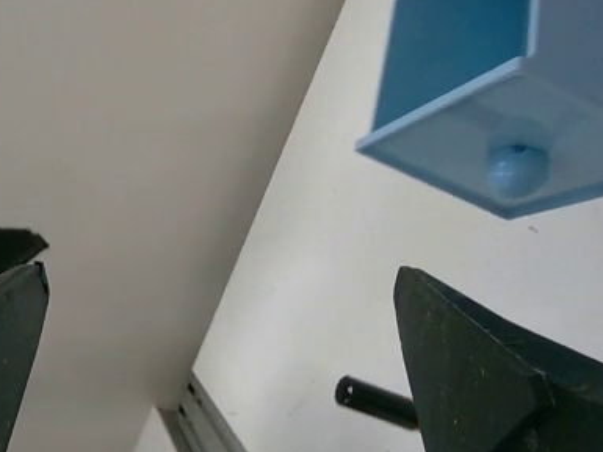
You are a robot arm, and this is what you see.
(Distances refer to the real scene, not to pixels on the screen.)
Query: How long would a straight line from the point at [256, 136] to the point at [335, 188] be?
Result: 0.247 meters
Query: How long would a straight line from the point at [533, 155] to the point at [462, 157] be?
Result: 0.023 meters
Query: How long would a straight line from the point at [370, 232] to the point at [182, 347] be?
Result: 0.389 meters
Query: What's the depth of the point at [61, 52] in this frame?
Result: 0.706 meters
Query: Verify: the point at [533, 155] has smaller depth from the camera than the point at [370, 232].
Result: Yes
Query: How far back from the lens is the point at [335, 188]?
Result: 0.590 meters
